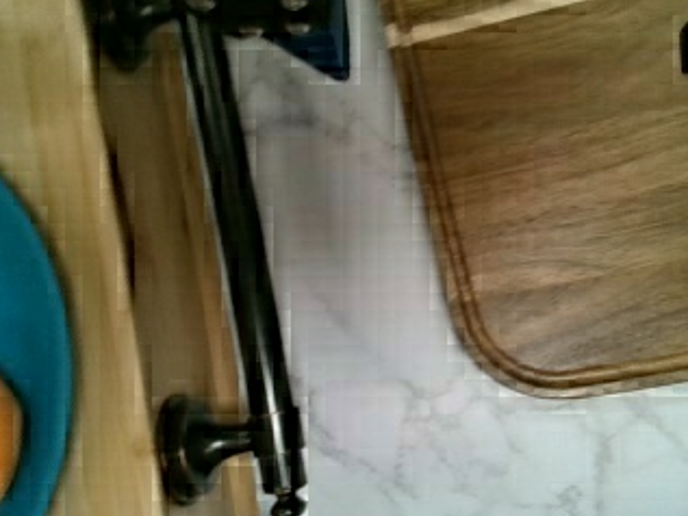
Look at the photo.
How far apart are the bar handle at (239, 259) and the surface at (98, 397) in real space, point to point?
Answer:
8.7 centimetres.
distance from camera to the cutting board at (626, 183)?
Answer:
37.0 centimetres.
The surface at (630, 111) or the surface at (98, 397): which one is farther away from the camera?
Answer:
The surface at (630, 111).
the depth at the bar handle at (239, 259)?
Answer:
32.5 centimetres.
